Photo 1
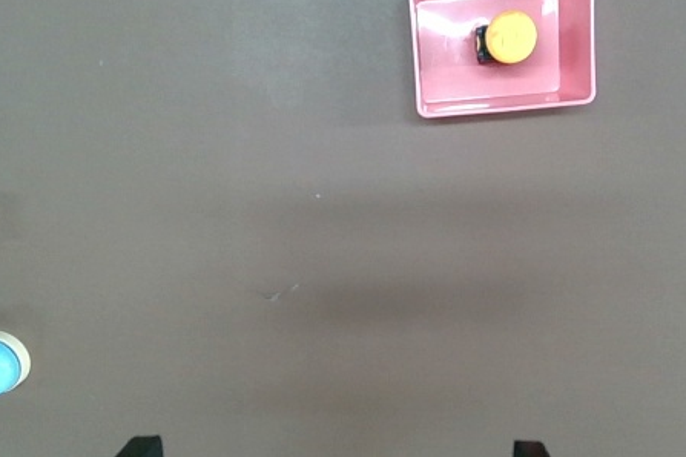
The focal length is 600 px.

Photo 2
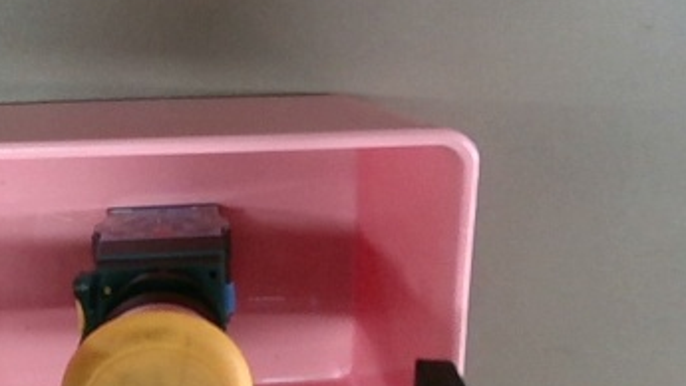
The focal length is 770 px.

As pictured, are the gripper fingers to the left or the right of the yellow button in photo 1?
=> Left
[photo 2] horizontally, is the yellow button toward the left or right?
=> Left
